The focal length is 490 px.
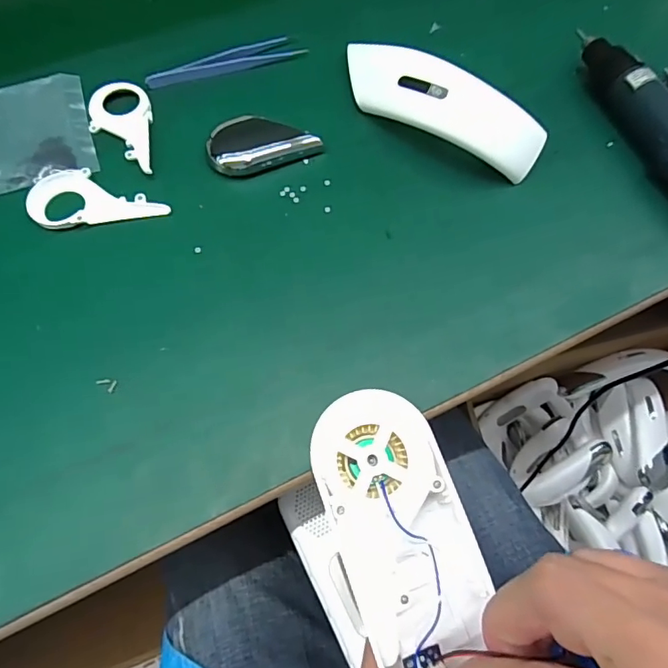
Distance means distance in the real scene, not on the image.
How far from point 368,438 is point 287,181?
0.755 feet

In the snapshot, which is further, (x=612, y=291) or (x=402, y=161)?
(x=402, y=161)

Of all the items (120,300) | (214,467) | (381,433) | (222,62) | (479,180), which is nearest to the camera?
(381,433)

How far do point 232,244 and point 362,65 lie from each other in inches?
6.98

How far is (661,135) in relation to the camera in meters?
0.354

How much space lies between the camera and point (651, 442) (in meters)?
0.841

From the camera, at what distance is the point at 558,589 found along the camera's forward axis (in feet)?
0.504

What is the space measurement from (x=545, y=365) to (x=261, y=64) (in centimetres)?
75.2

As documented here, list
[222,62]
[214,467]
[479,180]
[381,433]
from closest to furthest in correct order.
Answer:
1. [381,433]
2. [214,467]
3. [479,180]
4. [222,62]

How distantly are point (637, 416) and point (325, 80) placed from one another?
2.583 ft

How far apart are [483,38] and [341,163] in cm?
18.4

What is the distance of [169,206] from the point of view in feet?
1.132

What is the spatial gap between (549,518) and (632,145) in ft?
2.284

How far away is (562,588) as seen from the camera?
0.154 m

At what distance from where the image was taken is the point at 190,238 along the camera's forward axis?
33.8 centimetres

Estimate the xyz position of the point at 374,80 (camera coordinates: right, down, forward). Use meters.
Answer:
(0.030, -0.191, 0.370)

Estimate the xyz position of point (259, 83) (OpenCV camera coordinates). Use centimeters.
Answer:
(-6.0, -20.5, 40.0)

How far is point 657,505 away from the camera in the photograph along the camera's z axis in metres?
0.827

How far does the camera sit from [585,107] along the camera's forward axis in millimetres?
394

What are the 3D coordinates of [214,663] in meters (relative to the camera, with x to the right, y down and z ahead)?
(-0.090, 0.248, 0.369)

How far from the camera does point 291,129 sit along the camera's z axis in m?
0.362

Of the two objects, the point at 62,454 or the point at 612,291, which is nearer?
the point at 62,454

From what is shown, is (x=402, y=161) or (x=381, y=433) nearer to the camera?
(x=381, y=433)
